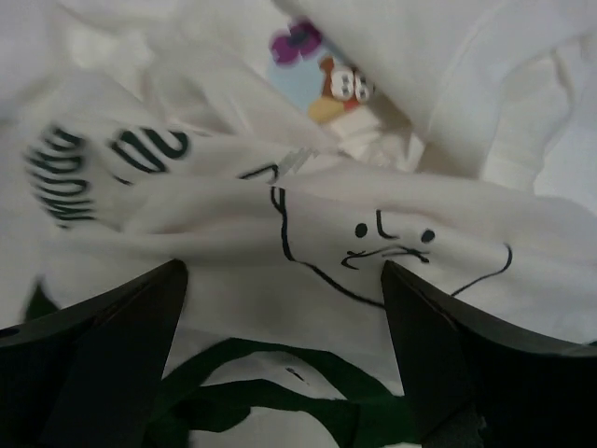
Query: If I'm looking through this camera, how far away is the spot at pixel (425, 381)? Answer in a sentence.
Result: The spot at pixel (425, 381) sits 0.10 m from the camera.
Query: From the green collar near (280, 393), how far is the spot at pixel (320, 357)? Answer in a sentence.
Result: distance from the green collar near (280, 393) to the spot at pixel (320, 357) is roughly 0.06 m
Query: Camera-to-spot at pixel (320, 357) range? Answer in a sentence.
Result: The camera is separated from the spot at pixel (320, 357) by 0.21 m.
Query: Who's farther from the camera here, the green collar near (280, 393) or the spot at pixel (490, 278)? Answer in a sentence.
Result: Between the green collar near (280, 393) and the spot at pixel (490, 278), the object deeper in the scene is the green collar near (280, 393).
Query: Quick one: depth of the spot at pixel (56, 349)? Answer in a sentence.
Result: Along the camera's viewing axis, the spot at pixel (56, 349) is 0.07 m out.
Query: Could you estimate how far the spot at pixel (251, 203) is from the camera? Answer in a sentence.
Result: The image puts the spot at pixel (251, 203) at a depth of 0.13 m.
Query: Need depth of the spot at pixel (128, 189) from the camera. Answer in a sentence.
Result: In this image, the depth of the spot at pixel (128, 189) is roughly 0.14 m.
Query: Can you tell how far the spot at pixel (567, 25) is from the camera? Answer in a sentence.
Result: Relative to the camera, the spot at pixel (567, 25) sits at a depth of 0.14 m.
